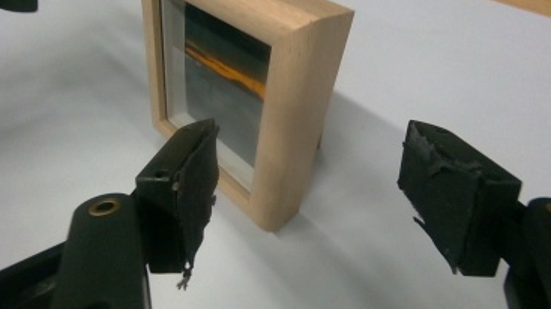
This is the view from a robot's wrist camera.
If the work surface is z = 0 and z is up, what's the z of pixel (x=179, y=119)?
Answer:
~32 millimeters.
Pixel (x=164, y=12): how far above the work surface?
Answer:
~95 millimeters.
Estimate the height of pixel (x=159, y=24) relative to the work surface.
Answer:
~89 millimeters.
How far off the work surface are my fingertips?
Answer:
~92 millimeters.
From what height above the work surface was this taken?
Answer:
~186 millimeters.
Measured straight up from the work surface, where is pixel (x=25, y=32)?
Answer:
~0 millimeters.
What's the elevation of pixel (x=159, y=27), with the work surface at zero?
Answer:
~87 millimeters.
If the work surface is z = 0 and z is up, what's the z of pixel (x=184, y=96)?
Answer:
~49 millimeters.
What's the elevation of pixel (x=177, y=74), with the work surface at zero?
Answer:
~61 millimeters.
